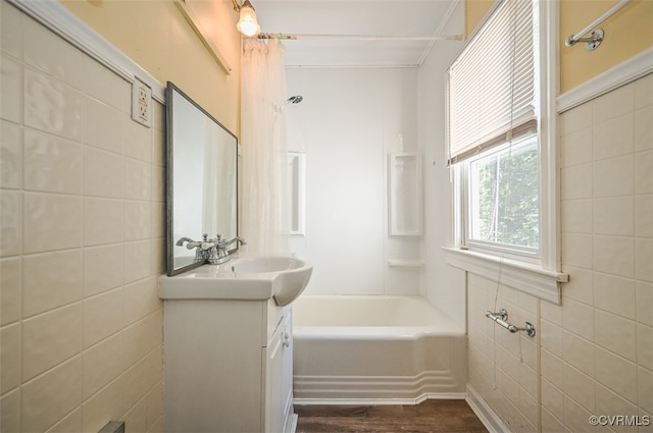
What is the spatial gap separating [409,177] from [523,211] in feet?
3.95

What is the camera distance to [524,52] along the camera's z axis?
3.74 feet

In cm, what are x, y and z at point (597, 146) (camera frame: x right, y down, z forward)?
(89, -23, 84)

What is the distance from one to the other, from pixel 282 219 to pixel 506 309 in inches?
55.0

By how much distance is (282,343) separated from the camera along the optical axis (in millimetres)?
1085

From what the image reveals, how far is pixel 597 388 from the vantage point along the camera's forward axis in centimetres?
85

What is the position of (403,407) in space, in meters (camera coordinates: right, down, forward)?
(0.46, 1.14, 1.54)

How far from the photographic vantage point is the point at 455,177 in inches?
70.9

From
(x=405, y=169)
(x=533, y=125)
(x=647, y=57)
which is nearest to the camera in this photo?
(x=647, y=57)

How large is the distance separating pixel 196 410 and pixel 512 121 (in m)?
1.76

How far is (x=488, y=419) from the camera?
1405mm

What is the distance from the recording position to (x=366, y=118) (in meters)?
2.39

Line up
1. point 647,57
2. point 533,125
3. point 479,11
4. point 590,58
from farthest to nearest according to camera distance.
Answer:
point 479,11 > point 533,125 > point 590,58 > point 647,57

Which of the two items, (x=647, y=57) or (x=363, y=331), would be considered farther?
(x=363, y=331)

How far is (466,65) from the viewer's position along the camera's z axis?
1621 mm

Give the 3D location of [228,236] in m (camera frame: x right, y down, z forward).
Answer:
(-0.59, 0.12, 1.54)

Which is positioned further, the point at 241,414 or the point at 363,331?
the point at 363,331

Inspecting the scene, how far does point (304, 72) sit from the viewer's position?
7.80 feet

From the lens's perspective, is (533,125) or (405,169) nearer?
(533,125)

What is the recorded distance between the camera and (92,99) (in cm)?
65

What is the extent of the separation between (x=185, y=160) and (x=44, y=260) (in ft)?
1.97

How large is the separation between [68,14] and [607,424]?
6.07 ft

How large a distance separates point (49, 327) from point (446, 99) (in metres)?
2.22
